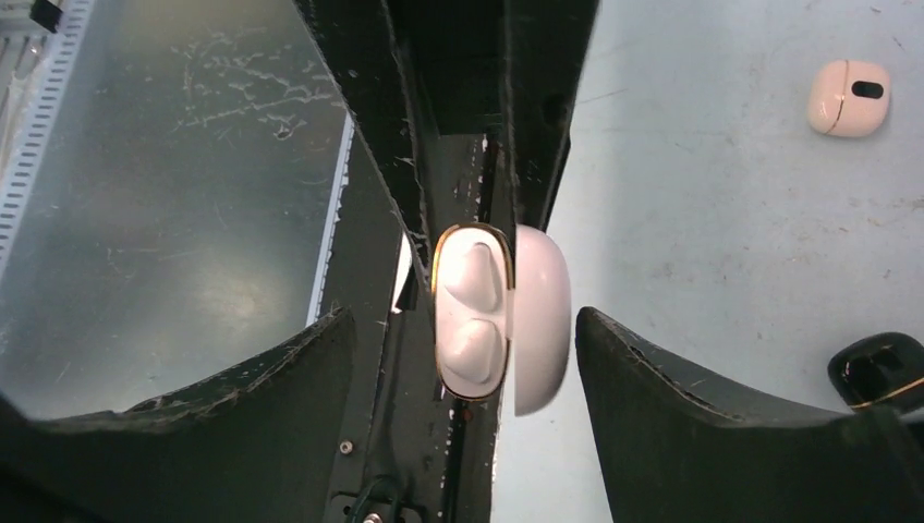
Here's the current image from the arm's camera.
Distance between end-effector fingertips and the white charging case at [501, 320]? Reply in plain English.
It measures 20 mm.
